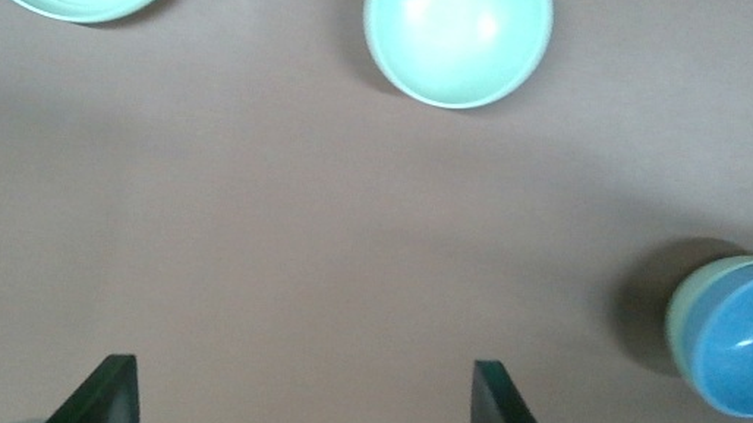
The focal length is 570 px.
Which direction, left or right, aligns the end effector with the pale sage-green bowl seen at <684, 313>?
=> That's right.
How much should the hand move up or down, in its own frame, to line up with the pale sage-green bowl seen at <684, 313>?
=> You'd move 7.7cm down.
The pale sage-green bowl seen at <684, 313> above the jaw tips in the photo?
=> Yes.
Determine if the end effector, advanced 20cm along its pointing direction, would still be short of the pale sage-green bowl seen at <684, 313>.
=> yes
